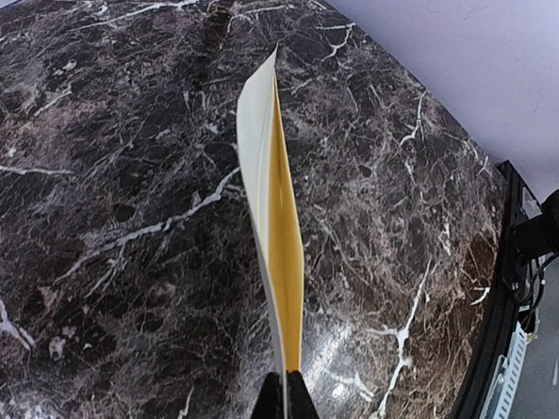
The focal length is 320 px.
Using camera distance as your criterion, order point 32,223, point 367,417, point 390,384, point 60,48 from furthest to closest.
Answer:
1. point 60,48
2. point 367,417
3. point 32,223
4. point 390,384

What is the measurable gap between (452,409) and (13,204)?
452mm

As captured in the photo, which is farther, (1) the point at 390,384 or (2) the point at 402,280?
(2) the point at 402,280

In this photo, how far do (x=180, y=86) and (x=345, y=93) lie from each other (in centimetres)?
20.9

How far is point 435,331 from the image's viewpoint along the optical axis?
0.298 m

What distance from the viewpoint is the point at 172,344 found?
20.3 cm

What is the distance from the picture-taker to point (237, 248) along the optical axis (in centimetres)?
25.1

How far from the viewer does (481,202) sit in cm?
43.2

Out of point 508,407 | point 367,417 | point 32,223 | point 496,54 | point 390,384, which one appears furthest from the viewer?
point 496,54

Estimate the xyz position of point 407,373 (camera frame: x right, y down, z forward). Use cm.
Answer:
(12.3, 15.6, 26.5)

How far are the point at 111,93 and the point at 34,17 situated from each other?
0.576 ft

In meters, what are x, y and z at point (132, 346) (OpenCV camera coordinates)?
(-0.100, 0.093, 0.191)

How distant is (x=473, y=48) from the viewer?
465mm

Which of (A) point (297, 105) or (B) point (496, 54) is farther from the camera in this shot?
(B) point (496, 54)

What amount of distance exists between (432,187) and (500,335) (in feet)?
0.734

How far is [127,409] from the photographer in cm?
17.1

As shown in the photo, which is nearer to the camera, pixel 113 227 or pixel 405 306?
pixel 113 227

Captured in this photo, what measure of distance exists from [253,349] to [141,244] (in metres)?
0.113

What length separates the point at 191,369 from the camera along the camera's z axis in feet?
0.657

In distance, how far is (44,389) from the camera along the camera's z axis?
0.152m

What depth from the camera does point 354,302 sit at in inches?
10.77

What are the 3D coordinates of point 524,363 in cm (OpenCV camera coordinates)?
(35.9, 22.4, 34.0)

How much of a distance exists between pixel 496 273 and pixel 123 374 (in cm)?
46.1
